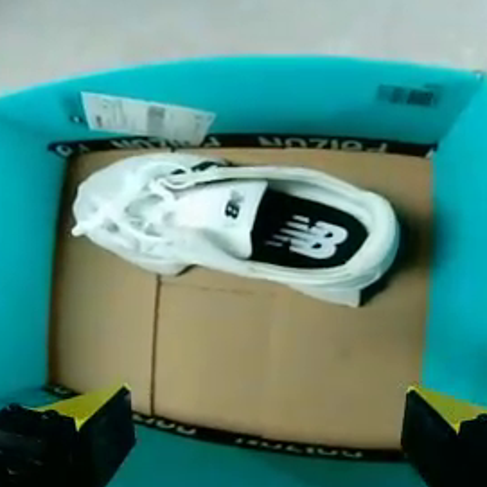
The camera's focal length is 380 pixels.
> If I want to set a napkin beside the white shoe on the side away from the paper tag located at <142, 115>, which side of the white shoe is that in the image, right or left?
Right
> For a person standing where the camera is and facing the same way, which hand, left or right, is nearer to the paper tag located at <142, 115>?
Left
